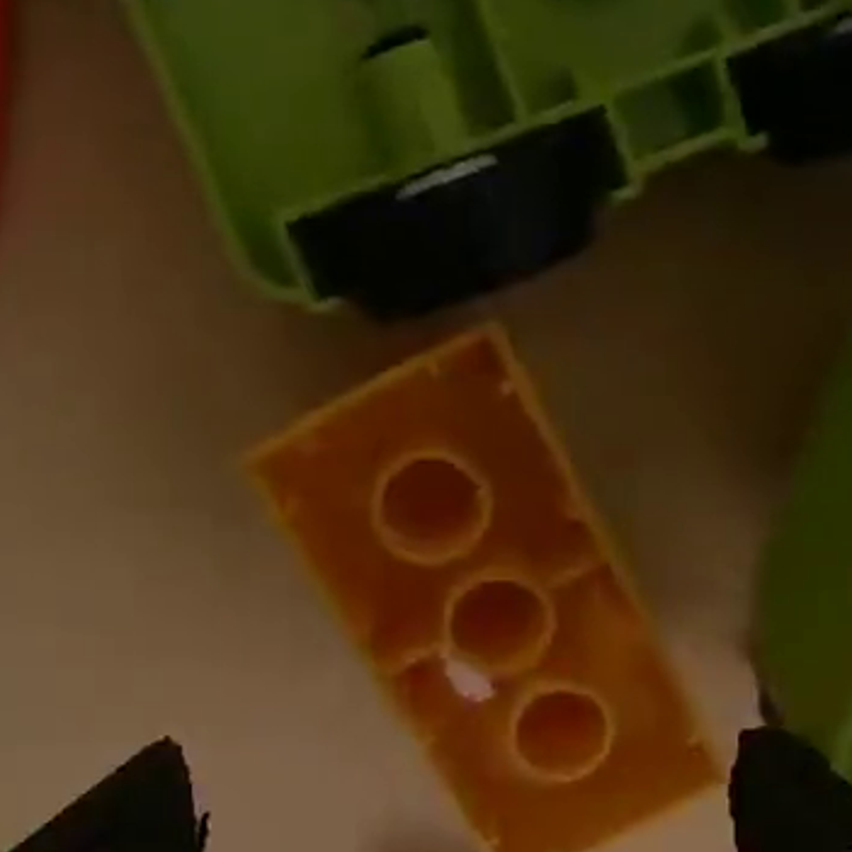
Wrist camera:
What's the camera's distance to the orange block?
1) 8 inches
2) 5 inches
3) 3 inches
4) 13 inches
2) 5 inches
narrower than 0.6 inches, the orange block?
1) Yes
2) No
2) No
